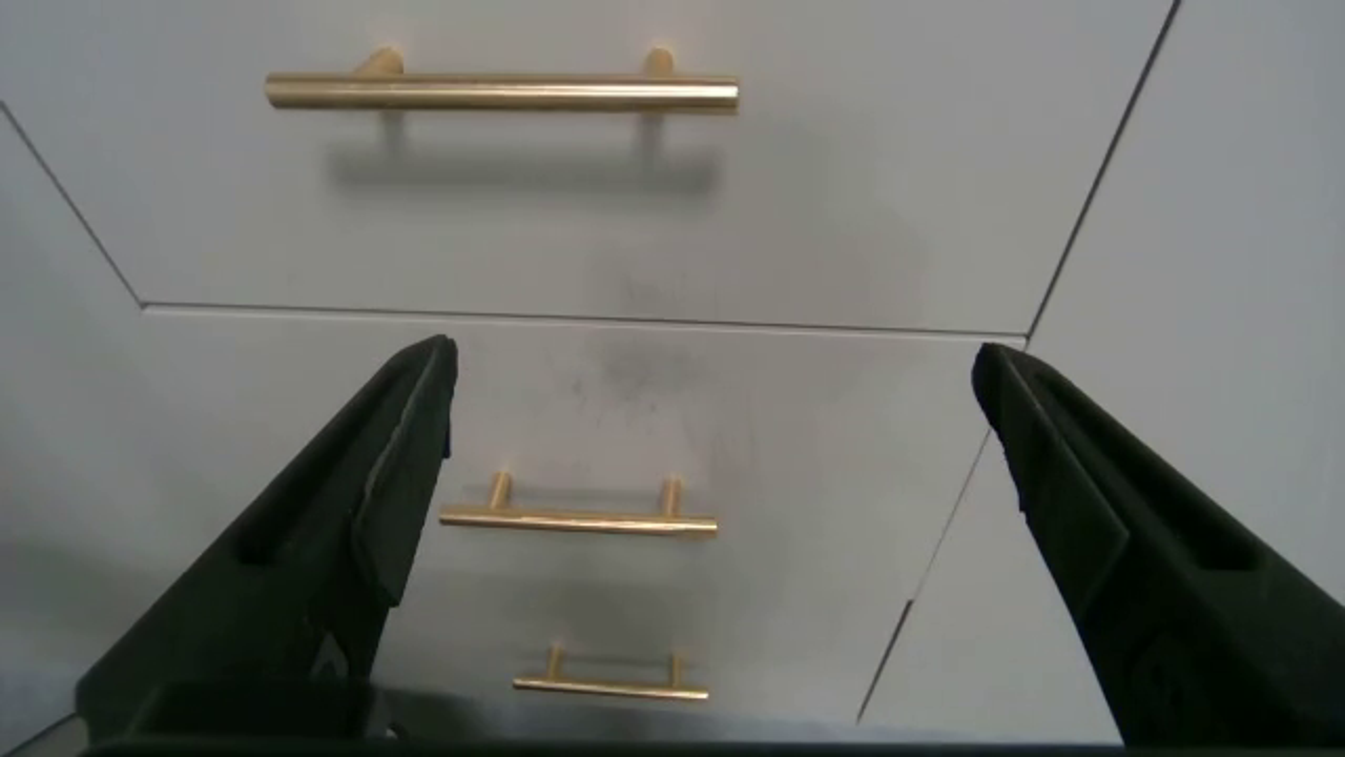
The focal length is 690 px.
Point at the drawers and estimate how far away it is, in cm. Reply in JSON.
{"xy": [629, 251], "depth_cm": 27.7}
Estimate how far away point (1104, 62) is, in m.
0.229
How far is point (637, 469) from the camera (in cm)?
37.5
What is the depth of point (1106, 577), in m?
0.089
